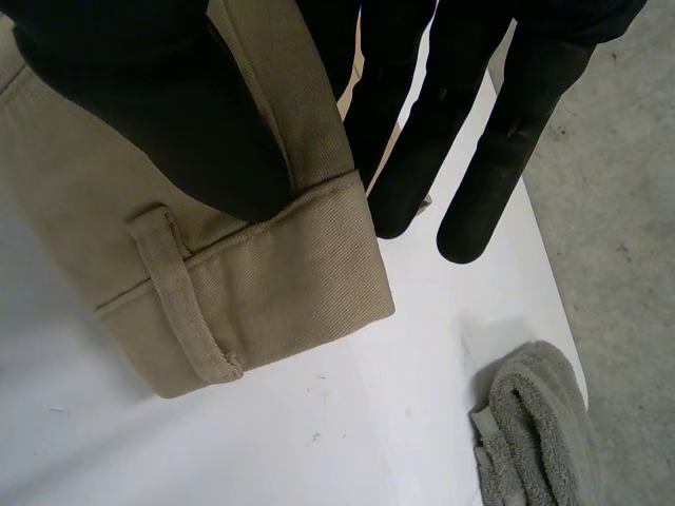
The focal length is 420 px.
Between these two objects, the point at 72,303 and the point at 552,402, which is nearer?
the point at 72,303

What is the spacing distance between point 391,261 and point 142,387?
0.698ft

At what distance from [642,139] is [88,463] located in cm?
73.3

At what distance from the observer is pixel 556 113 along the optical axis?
0.653 metres

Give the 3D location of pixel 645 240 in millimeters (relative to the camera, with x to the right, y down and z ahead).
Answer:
(464, -13, 612)

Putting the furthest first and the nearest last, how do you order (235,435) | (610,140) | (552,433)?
(610,140), (552,433), (235,435)

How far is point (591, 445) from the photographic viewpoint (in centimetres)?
43.9

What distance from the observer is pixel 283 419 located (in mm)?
229

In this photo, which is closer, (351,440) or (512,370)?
(351,440)

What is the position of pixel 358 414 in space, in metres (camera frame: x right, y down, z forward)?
(0.016, 0.109, 0.273)

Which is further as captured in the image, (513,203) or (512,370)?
(513,203)

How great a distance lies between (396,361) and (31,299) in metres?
0.236

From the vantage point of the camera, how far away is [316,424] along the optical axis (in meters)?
0.246

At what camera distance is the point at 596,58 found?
1.994 ft

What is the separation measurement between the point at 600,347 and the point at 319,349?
61.8cm

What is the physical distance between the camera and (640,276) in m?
0.624

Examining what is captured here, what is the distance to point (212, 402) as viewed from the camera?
0.201 metres

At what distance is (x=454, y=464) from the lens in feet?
1.113

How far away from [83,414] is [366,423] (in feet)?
0.571

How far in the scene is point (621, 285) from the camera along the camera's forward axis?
64.1 centimetres

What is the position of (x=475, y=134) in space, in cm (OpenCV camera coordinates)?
(19.3, -15.7, 56.6)

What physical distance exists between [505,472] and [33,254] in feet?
1.218

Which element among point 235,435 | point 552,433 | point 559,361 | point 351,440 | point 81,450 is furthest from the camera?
point 559,361
